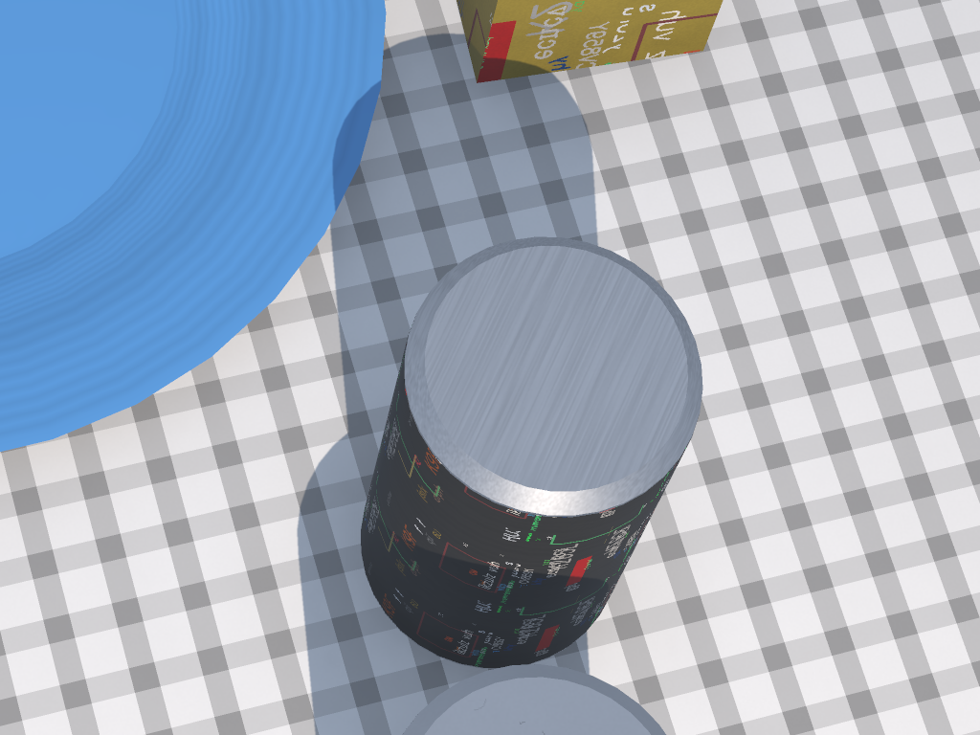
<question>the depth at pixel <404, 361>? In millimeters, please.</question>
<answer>The depth is 658 mm.</answer>
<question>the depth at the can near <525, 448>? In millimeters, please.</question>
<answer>The depth is 648 mm.</answer>
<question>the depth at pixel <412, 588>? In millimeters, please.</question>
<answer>The depth is 722 mm.</answer>
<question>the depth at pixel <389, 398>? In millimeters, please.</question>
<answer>The depth is 781 mm.</answer>
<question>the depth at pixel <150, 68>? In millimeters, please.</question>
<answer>The depth is 804 mm.</answer>
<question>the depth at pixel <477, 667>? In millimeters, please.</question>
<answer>The depth is 752 mm.</answer>
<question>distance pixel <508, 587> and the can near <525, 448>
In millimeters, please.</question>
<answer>approx 56 mm</answer>
